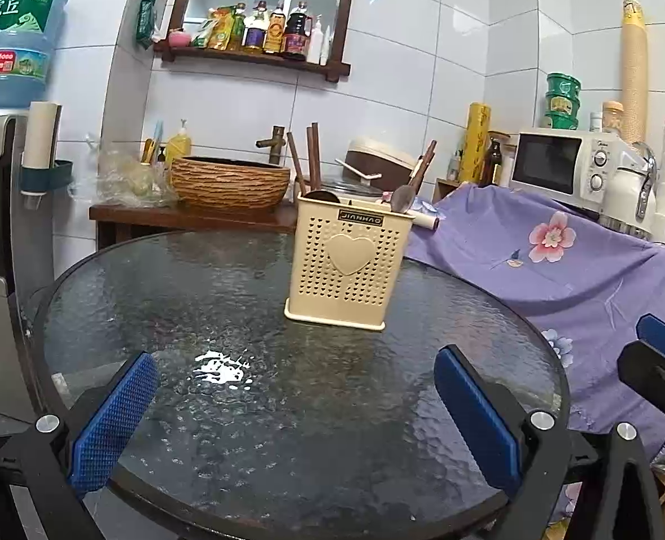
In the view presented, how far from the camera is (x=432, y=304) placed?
1.925ft

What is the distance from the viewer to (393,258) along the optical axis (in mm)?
423

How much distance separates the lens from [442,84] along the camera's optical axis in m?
1.37

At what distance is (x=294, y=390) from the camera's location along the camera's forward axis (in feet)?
1.03

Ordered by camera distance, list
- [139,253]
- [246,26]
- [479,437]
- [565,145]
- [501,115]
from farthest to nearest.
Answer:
[501,115] → [246,26] → [565,145] → [139,253] → [479,437]

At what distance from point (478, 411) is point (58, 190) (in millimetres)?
1151

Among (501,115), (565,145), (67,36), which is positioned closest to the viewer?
(67,36)

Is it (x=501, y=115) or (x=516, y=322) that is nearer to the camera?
(x=516, y=322)

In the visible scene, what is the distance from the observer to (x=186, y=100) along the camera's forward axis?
1.15 metres

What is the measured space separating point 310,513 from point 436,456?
0.12 meters

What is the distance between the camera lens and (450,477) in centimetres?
23.2

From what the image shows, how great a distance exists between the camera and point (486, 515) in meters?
0.19

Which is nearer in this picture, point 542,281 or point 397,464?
point 397,464

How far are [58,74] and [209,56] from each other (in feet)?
1.95

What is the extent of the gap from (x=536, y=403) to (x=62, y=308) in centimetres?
58.0

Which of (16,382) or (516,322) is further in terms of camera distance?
(16,382)

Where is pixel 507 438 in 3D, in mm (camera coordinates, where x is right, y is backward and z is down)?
(43, -69, 41)

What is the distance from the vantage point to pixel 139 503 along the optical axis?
159 mm

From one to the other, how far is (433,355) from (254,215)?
724 mm

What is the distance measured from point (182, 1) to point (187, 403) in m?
1.45

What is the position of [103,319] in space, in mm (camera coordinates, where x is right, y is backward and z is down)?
(-265, -337, 62)

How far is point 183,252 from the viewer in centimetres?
60.6

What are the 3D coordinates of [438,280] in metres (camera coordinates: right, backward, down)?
(0.228, -0.722, 0.023)
